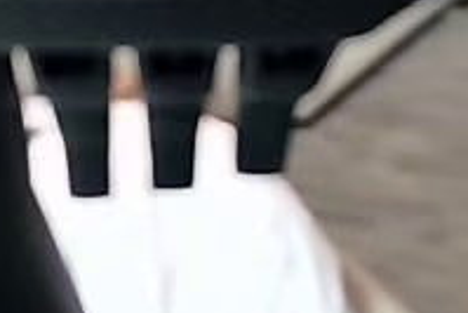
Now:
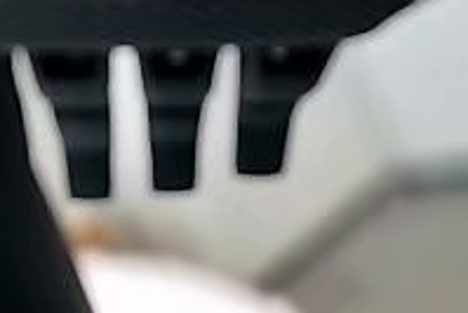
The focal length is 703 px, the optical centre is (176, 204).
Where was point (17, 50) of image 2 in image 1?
on the gripper
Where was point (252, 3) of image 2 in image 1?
on the gripper
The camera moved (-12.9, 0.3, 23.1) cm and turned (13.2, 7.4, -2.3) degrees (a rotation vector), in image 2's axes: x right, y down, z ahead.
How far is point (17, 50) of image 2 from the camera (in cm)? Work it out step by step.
Match in image 1: it moves with the camera, so can't triangulate
Depth by eye ≈ 8.8 cm
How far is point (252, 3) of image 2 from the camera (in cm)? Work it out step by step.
Match in image 1: it moves with the camera, so can't triangulate
Depth by eye ≈ 7.3 cm
